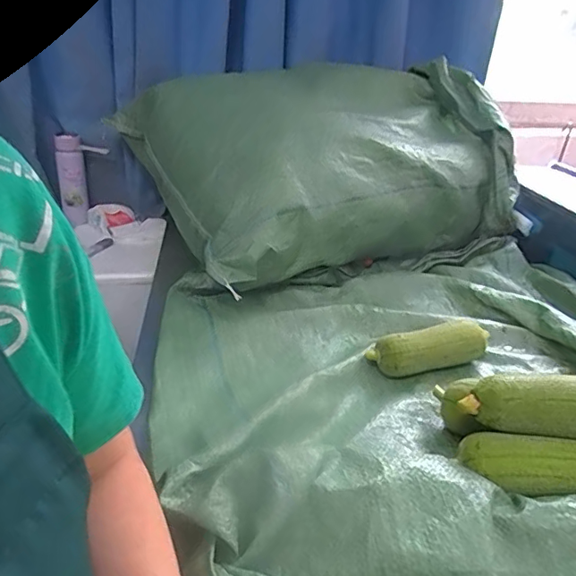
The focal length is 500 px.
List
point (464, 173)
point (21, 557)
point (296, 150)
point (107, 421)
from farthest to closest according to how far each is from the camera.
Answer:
point (464, 173)
point (296, 150)
point (107, 421)
point (21, 557)

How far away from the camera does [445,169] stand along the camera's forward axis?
3.097ft

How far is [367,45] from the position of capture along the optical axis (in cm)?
129.0

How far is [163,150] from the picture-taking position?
1.07 meters

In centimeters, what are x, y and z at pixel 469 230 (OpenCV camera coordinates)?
(38.8, -12.3, 107.7)

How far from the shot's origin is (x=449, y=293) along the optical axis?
91.4cm

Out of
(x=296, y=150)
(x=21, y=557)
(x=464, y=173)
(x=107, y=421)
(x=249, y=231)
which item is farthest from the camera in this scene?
(x=464, y=173)

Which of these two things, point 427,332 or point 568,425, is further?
point 427,332

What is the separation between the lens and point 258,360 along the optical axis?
71.9cm

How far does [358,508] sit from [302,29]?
1.16m

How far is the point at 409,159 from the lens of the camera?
2.912 ft

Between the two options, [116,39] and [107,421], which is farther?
[116,39]

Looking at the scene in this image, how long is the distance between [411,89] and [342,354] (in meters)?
0.72

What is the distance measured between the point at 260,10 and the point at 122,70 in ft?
1.18

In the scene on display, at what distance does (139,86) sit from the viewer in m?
1.22

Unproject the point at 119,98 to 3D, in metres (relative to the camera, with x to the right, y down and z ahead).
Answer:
(-0.413, -0.463, 1.232)

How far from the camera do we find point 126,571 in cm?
32.4

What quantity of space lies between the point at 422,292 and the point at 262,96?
53.2 cm

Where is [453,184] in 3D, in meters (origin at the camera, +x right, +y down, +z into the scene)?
(0.315, -0.196, 0.956)

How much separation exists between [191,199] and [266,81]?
15.73 inches

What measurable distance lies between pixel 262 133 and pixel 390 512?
689 mm

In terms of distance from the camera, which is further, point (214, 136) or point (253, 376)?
point (214, 136)

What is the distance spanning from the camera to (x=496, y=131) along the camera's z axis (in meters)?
1.02
